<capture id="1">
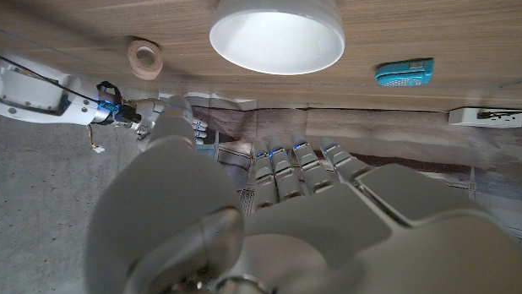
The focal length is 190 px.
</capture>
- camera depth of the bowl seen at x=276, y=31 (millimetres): 237
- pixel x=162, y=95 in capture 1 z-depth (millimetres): 984
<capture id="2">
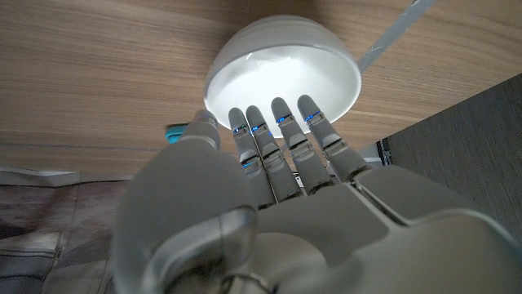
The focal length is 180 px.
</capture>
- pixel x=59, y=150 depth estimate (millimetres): 442
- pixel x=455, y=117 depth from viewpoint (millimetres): 1297
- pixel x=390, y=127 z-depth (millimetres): 372
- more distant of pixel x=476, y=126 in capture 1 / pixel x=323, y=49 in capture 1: pixel x=476, y=126 in capture 1
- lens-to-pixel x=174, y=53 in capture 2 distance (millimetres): 192
